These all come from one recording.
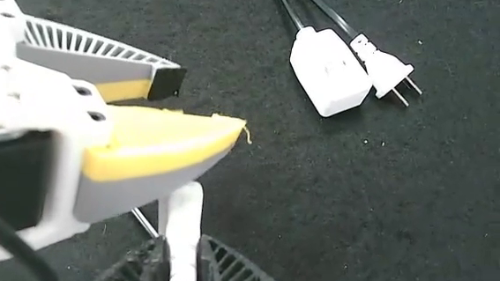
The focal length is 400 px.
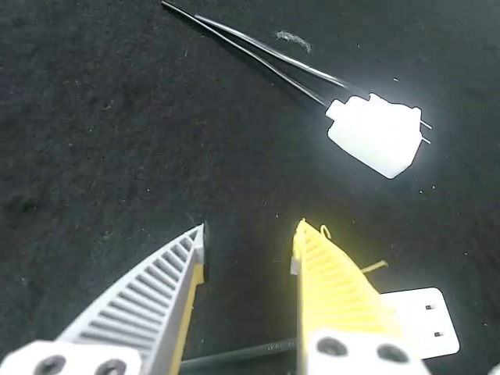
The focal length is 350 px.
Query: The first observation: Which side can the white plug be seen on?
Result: right
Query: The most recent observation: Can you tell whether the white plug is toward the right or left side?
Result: right
